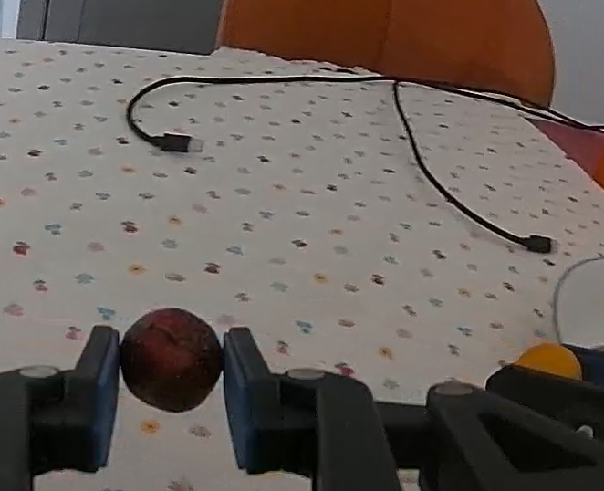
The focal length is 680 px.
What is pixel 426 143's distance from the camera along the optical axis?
1.684 ft

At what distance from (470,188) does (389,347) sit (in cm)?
20.3

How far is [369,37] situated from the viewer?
81.0 centimetres

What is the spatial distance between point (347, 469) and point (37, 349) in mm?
196

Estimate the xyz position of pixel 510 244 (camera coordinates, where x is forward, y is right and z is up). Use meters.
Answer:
(0.427, 0.136, -0.001)

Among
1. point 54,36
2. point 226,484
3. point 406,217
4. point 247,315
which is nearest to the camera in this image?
point 226,484

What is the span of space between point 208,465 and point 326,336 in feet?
0.308

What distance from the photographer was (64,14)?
159.0 cm

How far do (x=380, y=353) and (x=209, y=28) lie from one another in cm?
163.0

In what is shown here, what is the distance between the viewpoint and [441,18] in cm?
83.8

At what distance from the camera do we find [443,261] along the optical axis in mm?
385

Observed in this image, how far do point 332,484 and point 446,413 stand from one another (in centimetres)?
2.7

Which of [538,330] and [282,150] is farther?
[282,150]

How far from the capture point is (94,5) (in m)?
1.608

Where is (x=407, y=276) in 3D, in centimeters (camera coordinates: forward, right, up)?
(36.1, 5.7, -1.7)

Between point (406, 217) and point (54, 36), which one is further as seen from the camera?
point (54, 36)

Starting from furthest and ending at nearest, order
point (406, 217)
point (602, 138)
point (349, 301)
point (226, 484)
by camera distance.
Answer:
point (602, 138) → point (406, 217) → point (349, 301) → point (226, 484)

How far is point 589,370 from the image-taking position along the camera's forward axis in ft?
0.626

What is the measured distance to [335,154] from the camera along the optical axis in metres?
0.455

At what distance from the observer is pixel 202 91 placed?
0.478m

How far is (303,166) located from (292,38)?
34.3cm

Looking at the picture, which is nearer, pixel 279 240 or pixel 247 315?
pixel 247 315

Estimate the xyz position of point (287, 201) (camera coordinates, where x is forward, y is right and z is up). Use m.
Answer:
(0.388, -0.008, 0.025)
